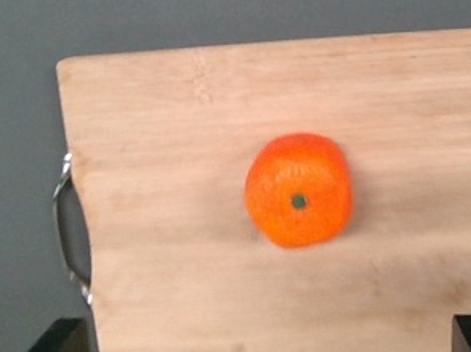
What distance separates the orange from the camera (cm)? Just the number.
35.2

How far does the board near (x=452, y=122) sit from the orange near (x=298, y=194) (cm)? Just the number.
11.6

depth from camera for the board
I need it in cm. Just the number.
39.9

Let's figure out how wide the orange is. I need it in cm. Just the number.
6.1

